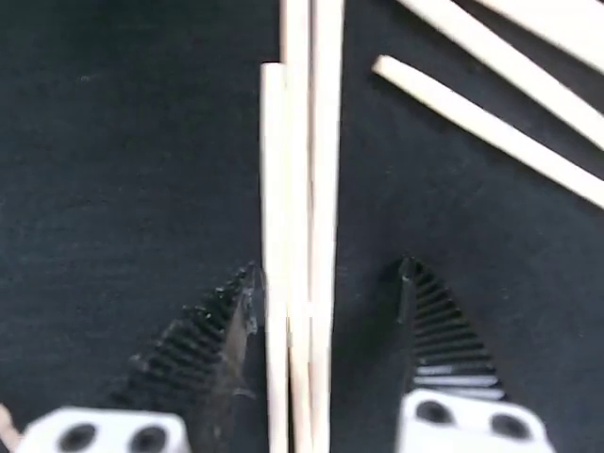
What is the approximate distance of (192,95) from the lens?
0.110 meters

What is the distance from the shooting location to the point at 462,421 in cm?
7.6

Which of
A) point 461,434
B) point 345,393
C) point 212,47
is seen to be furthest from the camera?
point 345,393

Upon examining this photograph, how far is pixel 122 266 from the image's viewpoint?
12.3 cm

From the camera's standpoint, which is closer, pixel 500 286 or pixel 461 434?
pixel 461 434

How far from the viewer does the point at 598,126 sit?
4.62 inches

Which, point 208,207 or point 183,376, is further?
point 208,207

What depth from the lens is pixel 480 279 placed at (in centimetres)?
13.1

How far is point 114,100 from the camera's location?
10.9 cm

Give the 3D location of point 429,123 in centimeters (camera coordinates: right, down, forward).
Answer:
(3.6, -2.6, 11.6)

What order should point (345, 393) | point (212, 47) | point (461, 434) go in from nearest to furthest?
point (461, 434) < point (212, 47) < point (345, 393)

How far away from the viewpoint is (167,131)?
0.112 meters

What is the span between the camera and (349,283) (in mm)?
128

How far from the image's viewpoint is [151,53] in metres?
0.106

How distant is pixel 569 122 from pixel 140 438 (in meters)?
0.127

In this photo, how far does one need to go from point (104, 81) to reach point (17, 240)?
5.1 cm

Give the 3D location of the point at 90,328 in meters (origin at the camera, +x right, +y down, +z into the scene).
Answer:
(-0.061, 0.032, 0.128)

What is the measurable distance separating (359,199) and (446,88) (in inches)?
1.45

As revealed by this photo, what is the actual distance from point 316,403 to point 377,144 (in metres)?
0.082

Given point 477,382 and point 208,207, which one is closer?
point 477,382

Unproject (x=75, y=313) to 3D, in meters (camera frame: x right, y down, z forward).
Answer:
(-0.065, 0.027, 0.126)

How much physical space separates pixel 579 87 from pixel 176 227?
116mm

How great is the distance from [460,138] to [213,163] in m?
0.067
